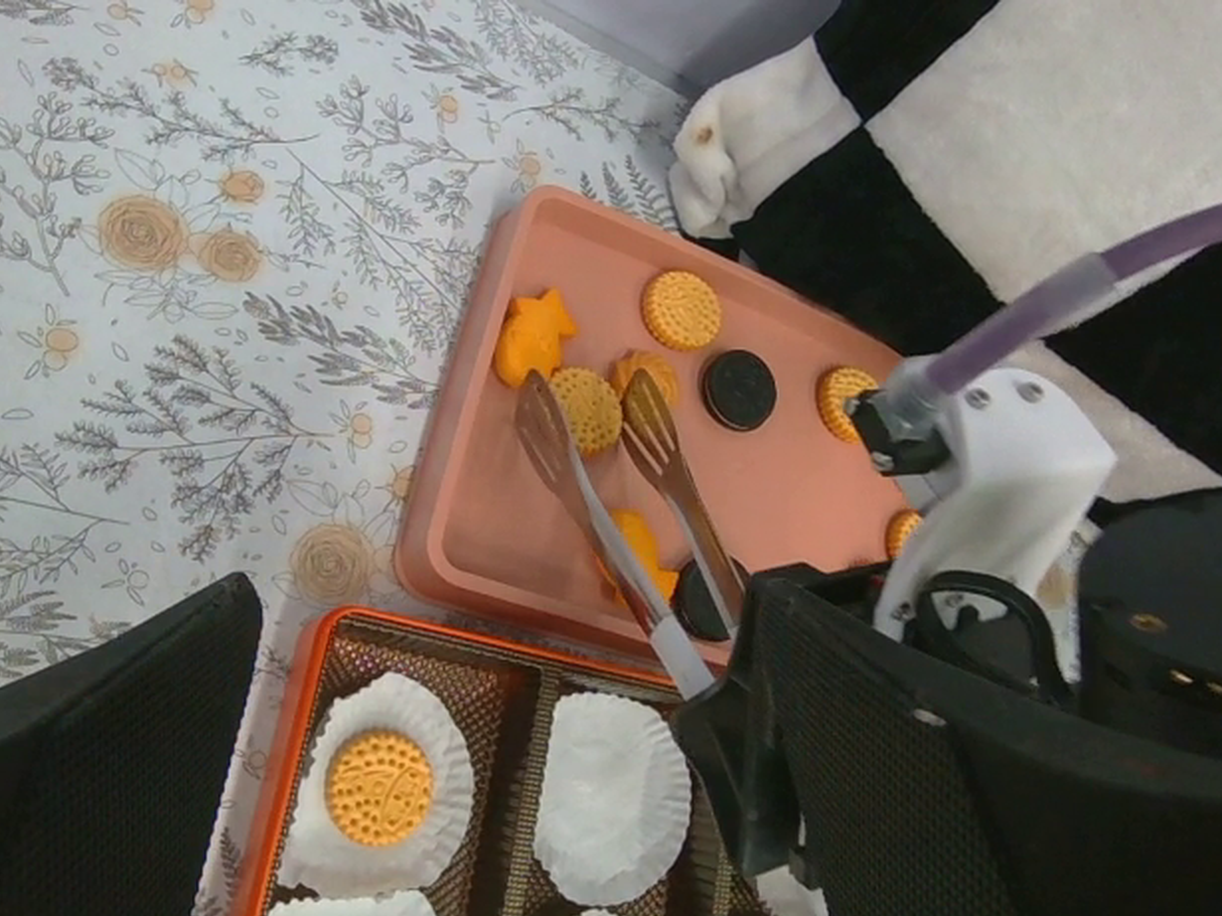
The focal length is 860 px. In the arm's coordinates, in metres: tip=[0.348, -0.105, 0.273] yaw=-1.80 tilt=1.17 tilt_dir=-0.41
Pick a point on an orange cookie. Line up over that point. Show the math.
Orange cookie: at (587, 396)
Going straight down, the gripper lands at: (308, 660)
Gap right in the picture ≈ 0.137 m
Gap up in the picture ≈ 0.140 m
Picture right, in the arm's axes = (cos(yaw), sin(yaw)) = (cos(-1.80), sin(-1.80)) = (-0.227, -0.974)
Picture up, in the arm's axes = (-sin(yaw), cos(yaw)) = (0.974, -0.227)
Move = gap right × picture right + gap up × picture up = 0.137 × (-0.227, -0.974) + 0.140 × (0.974, -0.227) = (0.105, -0.165) m
Goal = tip + move = (0.348, -0.105) + (0.105, -0.165) = (0.453, -0.270) m
Length of the move = √(0.105² + (-0.165)²) = 0.196 m
Lined up already (within 0.02 m)? 0.196 ≥ 0.02, so no
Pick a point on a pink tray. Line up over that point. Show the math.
Pink tray: at (493, 551)
Going straight down, the gripper lands at: (308, 660)
Gap right in the picture ≈ 0.091 m
Gap up in the picture ≈ 0.057 m
Picture right, in the arm's axes = (cos(yaw), sin(yaw)) = (cos(-1.80), sin(-1.80)) = (-0.227, -0.974)
Picture up, in the arm's axes = (-sin(yaw), cos(yaw)) = (0.974, -0.227)
Move = gap right × picture right + gap up × picture up = 0.091 × (-0.227, -0.974) + 0.057 × (0.974, -0.227) = (0.035, -0.102) m
Goal = tip + move = (0.348, -0.105) + (0.035, -0.102) = (0.383, -0.207) m
Length of the move = √(0.035² + (-0.102)²) = 0.108 m
Lined up already (within 0.02 m)? 0.108 ≥ 0.02, so no
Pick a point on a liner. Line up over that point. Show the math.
Liner: at (348, 869)
Going straight down, the gripper lands at: (308, 660)
Gap right in the picture ≈ 0.029 m
Gap up in the picture ≈ -0.086 m
Picture right, in the arm's axes = (cos(yaw), sin(yaw)) = (cos(-1.80), sin(-1.80)) = (-0.227, -0.974)
Picture up, in the arm's axes = (-sin(yaw), cos(yaw)) = (0.974, -0.227)
Move = gap right × picture right + gap up × picture up = 0.029 × (-0.227, -0.974) + (-0.086) × (0.974, -0.227) = (-0.090, -0.009) m
Goal = tip + move = (0.348, -0.105) + (-0.090, -0.009) = (0.258, -0.114) m
Length of the move = √((-0.090)² + (-0.009)²) = 0.090 m
Lined up already (within 0.02 m)? 0.090 ≥ 0.02, so no
